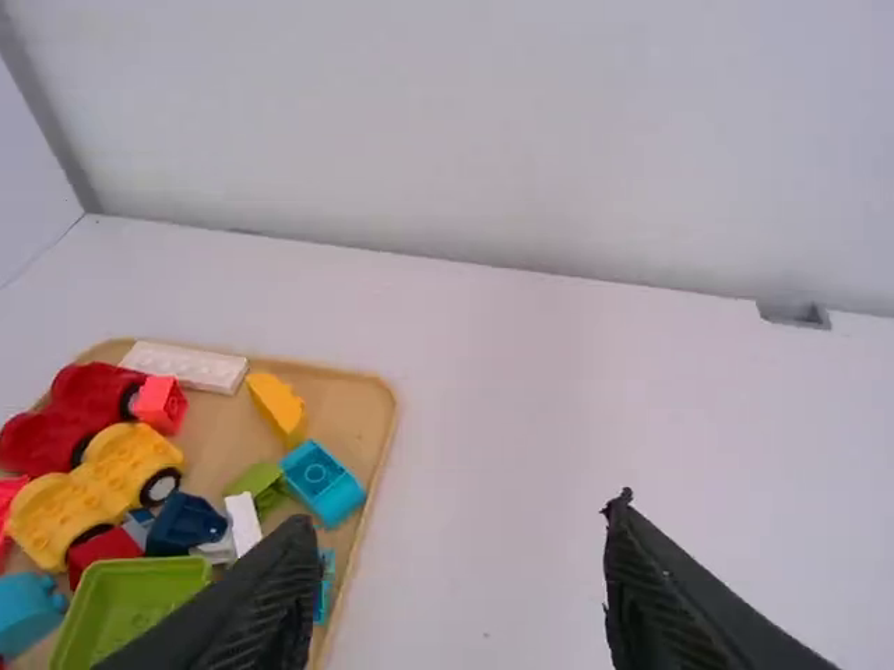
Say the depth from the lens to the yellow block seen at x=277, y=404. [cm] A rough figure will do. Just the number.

39

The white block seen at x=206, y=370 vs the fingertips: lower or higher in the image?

higher

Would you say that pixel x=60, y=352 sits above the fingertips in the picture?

yes

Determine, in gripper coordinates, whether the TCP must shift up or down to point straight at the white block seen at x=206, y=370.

down

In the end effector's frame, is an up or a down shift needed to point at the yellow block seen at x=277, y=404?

down

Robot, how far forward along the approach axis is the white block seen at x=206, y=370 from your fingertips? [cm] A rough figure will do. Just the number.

31

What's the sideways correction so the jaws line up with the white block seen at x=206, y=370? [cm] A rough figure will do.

20 to the left

